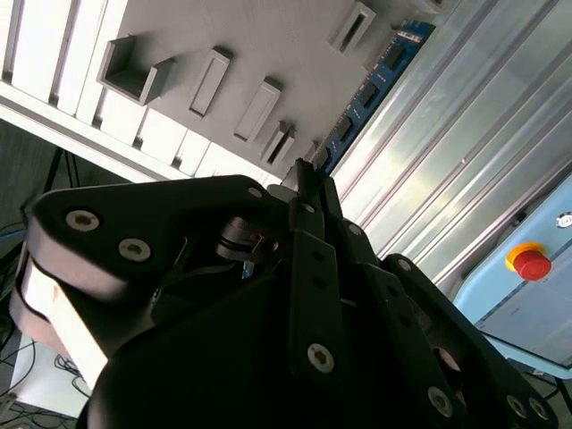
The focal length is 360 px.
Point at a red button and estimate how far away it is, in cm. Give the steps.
Position in the image: (533, 265)
Endpoints: (520, 253), (542, 276)
Size in the image = √((542 - 520)² + (276 - 253)²) = 32 px
Physical size ≈ 2.8 cm
Distance from the camera = focal length × physical size / size in the image = 360 × 2.8 / 32 = 31.5 cm
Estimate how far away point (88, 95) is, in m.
0.313
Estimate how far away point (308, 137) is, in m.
0.321
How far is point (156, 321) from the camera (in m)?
0.073
